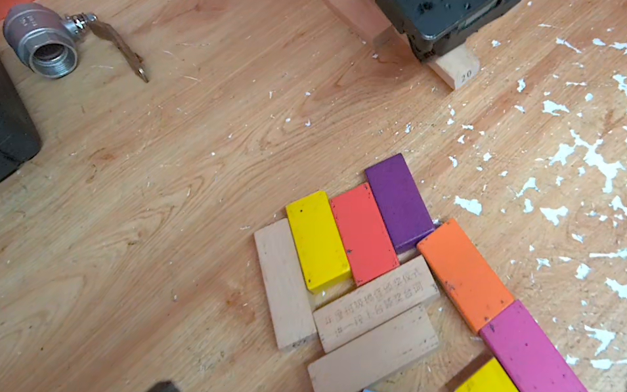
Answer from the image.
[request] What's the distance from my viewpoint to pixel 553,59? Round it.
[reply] Approximately 12 in.
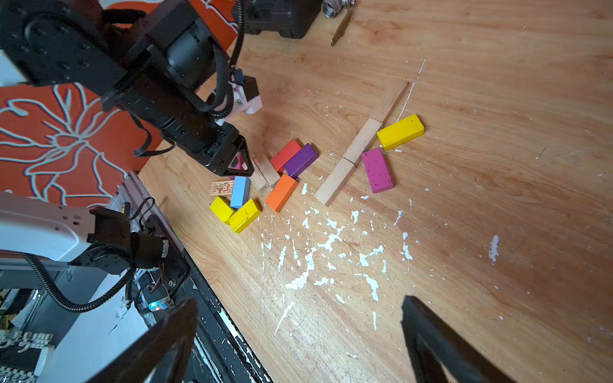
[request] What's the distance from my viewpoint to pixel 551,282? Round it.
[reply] Approximately 9 in.
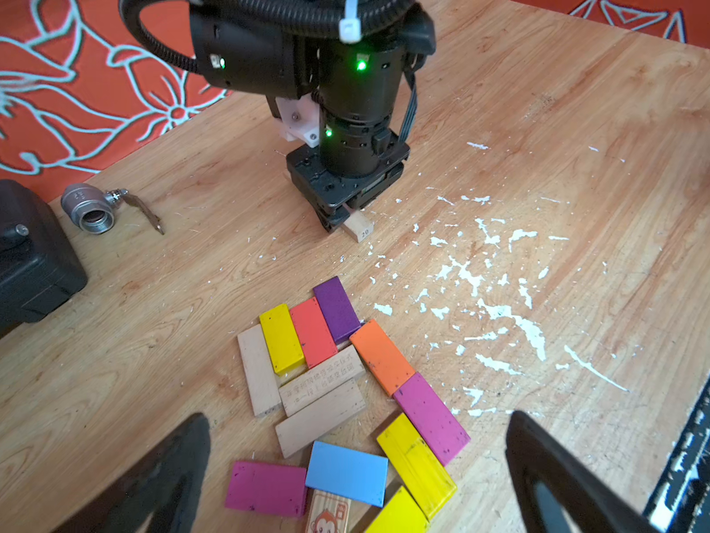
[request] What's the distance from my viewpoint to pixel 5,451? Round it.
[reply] Approximately 11 in.
